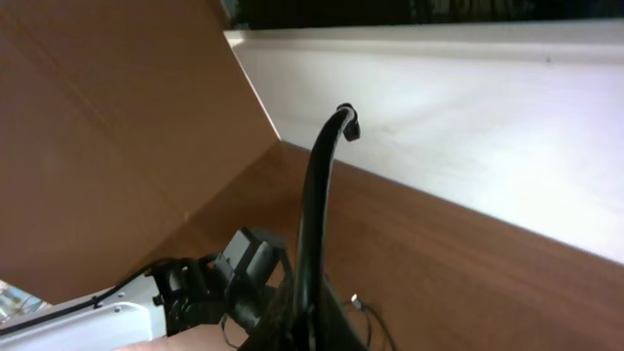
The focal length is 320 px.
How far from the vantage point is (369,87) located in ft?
2.211

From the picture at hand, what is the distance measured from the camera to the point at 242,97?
1025 millimetres

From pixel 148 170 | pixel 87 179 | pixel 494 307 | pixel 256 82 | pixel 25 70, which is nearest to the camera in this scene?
pixel 494 307

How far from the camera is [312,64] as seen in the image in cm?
75.4

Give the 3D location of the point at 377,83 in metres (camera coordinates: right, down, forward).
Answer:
(0.140, -0.187, 0.647)

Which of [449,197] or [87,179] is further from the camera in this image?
[87,179]

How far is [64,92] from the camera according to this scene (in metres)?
0.733

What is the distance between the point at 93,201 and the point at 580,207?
1.075 meters

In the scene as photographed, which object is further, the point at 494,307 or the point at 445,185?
the point at 445,185

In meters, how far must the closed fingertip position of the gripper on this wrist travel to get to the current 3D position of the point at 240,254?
0.331

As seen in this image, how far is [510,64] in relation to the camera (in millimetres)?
443

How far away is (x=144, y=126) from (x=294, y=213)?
0.477 meters

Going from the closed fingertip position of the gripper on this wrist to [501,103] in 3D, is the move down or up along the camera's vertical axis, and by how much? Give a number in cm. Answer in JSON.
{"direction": "up", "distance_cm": 14.6}

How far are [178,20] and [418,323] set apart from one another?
3.003 feet

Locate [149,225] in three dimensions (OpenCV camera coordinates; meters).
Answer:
(-0.484, 0.154, 0.955)

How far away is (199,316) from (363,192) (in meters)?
0.567

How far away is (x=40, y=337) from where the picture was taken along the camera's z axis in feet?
0.970

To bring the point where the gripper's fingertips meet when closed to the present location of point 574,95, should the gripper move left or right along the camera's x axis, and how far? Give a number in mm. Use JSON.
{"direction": "right", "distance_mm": 351}

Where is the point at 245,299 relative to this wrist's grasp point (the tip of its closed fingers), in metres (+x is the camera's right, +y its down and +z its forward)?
(-0.083, 0.128, 0.317)

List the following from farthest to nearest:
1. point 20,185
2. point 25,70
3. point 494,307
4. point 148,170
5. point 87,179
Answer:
point 148,170
point 87,179
point 20,185
point 25,70
point 494,307

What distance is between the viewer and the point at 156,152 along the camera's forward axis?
2.976 ft

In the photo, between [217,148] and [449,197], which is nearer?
[449,197]

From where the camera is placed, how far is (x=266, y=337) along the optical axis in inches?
2.31

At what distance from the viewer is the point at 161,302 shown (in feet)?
1.148

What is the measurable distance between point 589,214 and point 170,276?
64.7cm

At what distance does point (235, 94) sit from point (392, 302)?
753 millimetres

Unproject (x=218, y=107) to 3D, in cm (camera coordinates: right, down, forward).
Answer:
(-28.2, -21.0, 98.7)
